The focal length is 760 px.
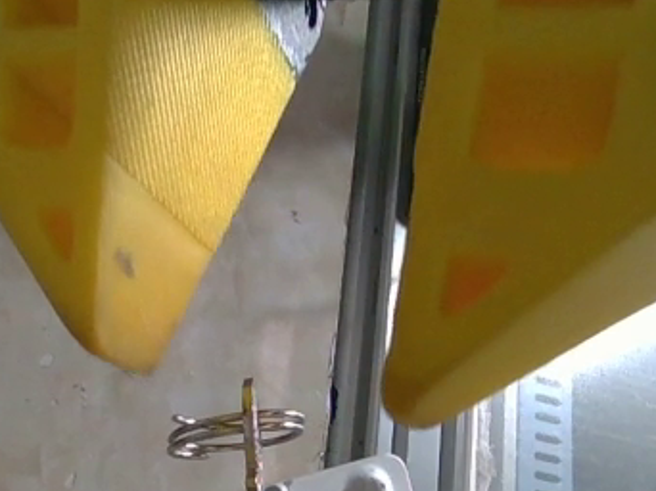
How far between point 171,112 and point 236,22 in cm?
2.3

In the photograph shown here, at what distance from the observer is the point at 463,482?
0.403m

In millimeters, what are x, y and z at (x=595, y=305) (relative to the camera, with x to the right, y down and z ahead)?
(24, 6, 71)

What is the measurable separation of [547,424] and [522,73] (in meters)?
0.409

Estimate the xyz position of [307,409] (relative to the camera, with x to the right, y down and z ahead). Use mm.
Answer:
(-10, 83, 378)

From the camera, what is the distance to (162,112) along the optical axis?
0.089 meters

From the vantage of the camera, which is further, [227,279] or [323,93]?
[323,93]

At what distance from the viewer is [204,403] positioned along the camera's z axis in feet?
1.164

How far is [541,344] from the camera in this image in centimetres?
7.3

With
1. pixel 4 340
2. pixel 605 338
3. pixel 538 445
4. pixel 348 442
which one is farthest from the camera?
pixel 605 338

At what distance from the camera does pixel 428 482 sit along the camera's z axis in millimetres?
395

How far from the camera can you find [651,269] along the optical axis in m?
0.071

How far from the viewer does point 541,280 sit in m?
0.064

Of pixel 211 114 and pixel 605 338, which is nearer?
pixel 211 114

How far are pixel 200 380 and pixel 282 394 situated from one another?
43mm

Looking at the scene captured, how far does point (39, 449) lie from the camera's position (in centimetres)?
31.4

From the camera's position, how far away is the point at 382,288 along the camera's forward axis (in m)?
0.426

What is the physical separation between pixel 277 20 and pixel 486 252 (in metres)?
0.069

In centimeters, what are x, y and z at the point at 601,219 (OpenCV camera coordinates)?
(2.2, -0.2, 6.3)

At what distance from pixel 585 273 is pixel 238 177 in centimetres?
6.0

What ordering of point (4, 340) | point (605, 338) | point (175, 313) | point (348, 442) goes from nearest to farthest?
1. point (175, 313)
2. point (4, 340)
3. point (348, 442)
4. point (605, 338)

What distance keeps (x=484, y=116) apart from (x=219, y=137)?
0.047 metres

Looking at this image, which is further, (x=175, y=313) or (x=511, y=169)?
(x=175, y=313)
